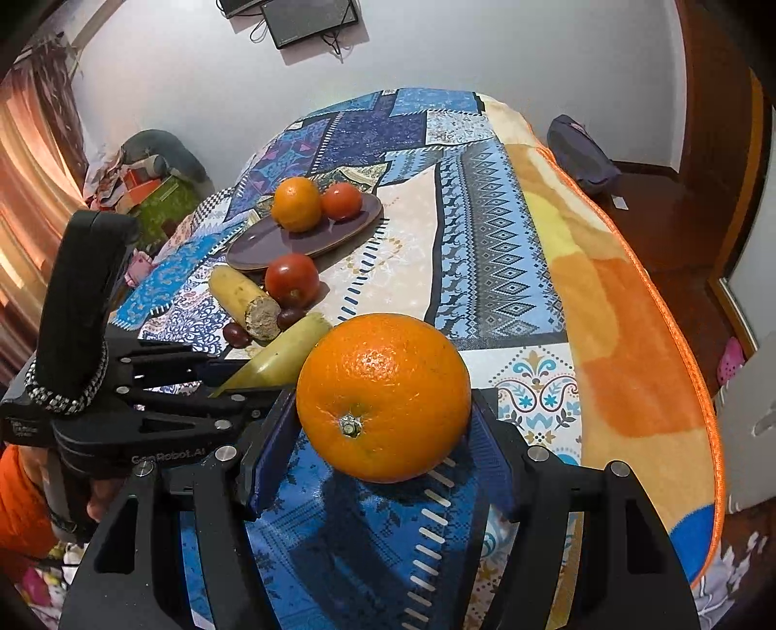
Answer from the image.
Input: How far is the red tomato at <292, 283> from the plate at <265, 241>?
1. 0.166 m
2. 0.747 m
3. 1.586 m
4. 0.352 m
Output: 1
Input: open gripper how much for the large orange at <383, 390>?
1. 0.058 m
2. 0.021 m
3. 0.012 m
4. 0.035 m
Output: 1
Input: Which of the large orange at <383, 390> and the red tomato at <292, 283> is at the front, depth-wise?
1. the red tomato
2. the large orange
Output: 2
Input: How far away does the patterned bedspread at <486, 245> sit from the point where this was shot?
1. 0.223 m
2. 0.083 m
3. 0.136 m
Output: 1
